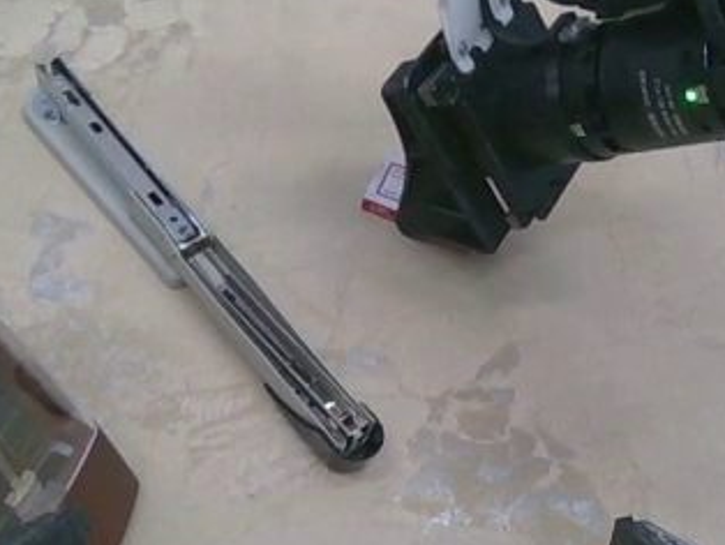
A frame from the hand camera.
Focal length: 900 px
measured depth of point (601,255): 53 cm.
sensor-to-point (31,499) distance: 32 cm.
distance between point (506,349) and point (31,499): 26 cm.
viewer distance to point (631,421): 47 cm.
depth at point (58,121): 52 cm.
point (506,349) camera distance: 48 cm.
closest to lens, point (273,132) or point (183,511): Point (183,511).
